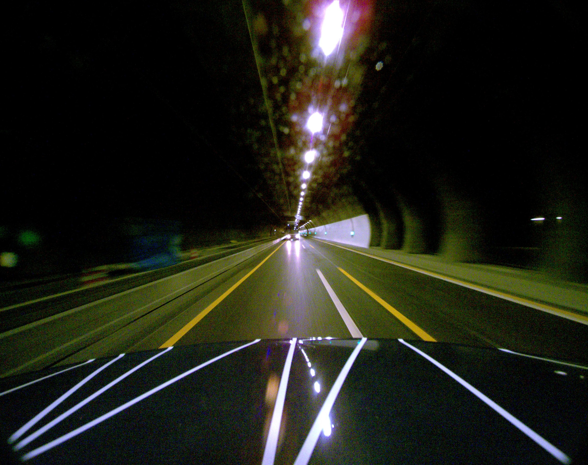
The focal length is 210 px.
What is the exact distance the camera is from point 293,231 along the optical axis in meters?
44.0

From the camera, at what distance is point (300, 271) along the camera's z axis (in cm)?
871

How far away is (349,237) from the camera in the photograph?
24.9m

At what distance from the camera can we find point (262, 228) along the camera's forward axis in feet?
209

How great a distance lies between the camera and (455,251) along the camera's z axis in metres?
8.30

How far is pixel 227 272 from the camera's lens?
8723 millimetres

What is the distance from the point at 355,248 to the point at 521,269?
12153mm

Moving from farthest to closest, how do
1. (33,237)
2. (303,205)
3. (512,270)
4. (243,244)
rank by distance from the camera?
(303,205), (243,244), (33,237), (512,270)

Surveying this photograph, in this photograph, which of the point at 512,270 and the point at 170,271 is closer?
the point at 512,270

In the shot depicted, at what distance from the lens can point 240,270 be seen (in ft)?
31.1

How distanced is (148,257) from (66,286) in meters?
2.55

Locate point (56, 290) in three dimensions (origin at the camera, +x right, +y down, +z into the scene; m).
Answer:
(-7.65, 1.78, 6.61)

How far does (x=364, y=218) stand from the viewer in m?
18.8

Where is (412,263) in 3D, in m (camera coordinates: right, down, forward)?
(5.48, 1.34, 9.61)

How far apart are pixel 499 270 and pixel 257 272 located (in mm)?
8856

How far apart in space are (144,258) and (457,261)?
13.0 meters

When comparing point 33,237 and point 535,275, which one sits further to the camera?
point 33,237

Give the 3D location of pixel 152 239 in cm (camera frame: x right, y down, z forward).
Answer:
(-658, 21, 951)

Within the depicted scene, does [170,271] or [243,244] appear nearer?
[170,271]

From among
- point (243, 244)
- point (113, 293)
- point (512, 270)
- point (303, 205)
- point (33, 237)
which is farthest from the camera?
point (303, 205)

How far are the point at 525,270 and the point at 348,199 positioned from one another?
14.1m

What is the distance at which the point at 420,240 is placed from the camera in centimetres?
1168

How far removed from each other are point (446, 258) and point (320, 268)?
17.4 feet
